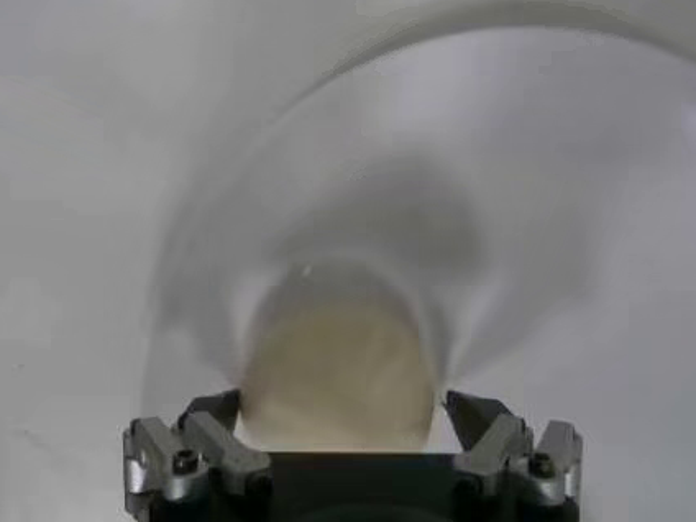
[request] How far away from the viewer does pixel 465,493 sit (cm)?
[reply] 14.9 cm
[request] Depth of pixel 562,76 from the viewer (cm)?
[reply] 22.3 cm
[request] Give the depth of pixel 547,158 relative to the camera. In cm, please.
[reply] 23.5 cm
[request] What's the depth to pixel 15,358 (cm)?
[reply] 24.2 cm
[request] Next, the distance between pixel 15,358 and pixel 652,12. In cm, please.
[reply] 32.5 cm
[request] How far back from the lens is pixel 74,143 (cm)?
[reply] 24.1 cm
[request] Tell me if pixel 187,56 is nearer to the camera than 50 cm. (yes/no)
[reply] yes
